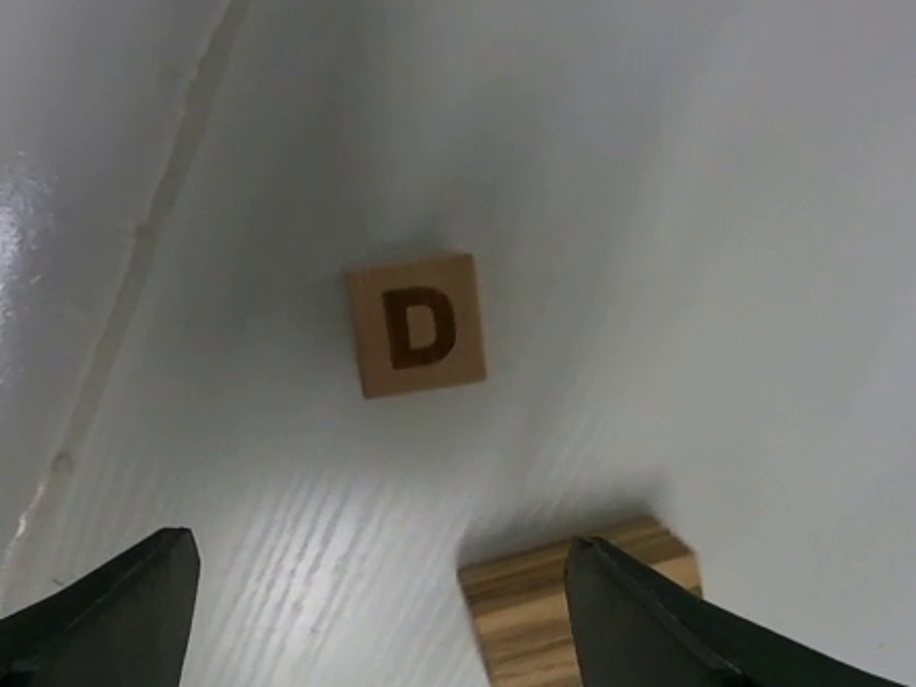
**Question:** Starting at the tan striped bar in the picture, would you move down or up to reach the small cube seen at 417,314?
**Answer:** Up.

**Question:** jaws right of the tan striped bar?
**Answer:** Nope.

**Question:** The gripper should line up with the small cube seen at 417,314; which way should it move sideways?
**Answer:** Right.

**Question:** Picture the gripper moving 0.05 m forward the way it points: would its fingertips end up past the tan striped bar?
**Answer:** Yep.

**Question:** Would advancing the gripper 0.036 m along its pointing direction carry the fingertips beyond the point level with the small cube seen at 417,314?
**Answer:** Nope.

